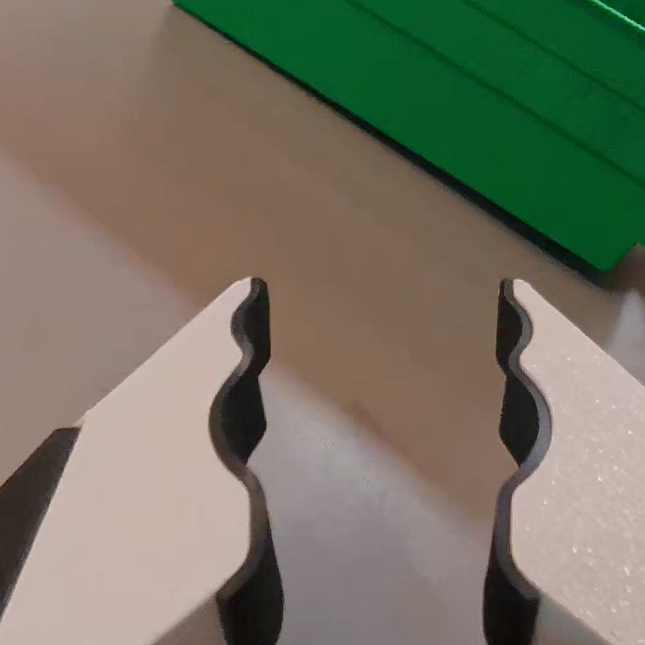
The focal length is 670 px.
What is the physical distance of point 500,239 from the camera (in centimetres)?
32.7

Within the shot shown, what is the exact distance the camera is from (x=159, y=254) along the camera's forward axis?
0.239 meters

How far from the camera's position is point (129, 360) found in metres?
0.206

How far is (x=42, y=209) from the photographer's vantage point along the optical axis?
0.771 ft

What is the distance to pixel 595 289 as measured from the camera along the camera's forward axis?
0.329m

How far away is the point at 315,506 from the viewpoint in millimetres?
193

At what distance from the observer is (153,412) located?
9.8 cm
